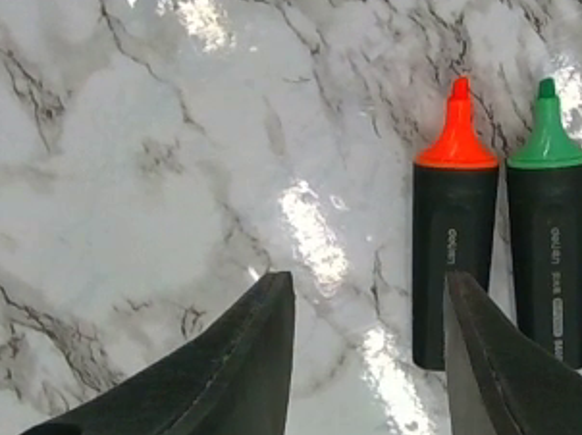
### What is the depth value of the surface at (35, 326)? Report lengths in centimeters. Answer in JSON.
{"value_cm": 29.6}

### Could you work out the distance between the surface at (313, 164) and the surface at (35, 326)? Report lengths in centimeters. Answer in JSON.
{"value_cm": 12.3}

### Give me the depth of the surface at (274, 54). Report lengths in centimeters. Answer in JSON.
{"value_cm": 25.0}

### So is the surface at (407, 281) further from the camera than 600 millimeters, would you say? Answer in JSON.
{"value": false}

